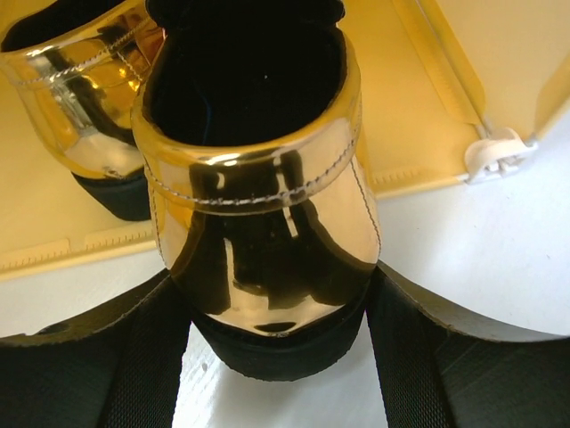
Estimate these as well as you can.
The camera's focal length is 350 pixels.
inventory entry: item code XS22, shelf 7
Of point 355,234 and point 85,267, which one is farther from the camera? Point 85,267
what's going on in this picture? a gripper with two dark fingers is holding a shiny gold shoe-like item with a black lining, with a similar one behind it in a yellow tray on a white surface.
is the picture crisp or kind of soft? a bit soft and grainy
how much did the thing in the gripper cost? can't tell from a photo
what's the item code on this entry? the item code is XS22.
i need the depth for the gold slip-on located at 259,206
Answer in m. 0.069 metres
